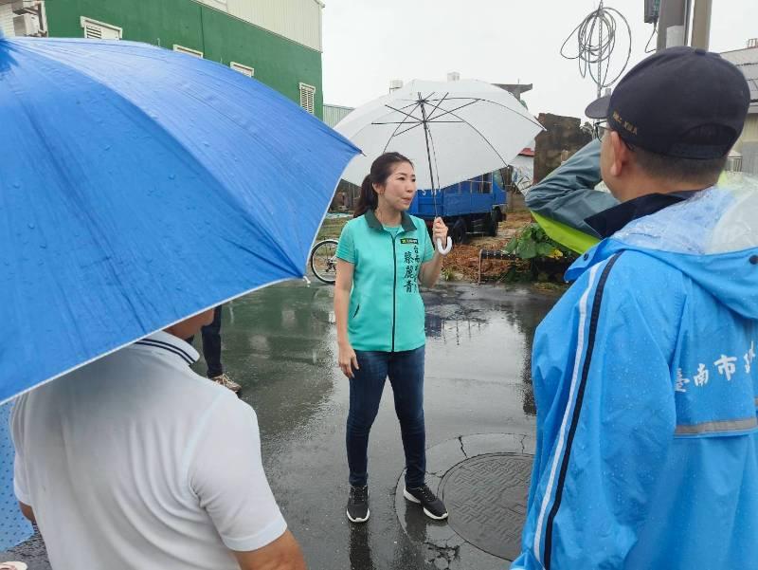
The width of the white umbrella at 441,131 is 0.87 m.
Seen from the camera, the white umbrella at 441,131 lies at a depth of 3.20 m.
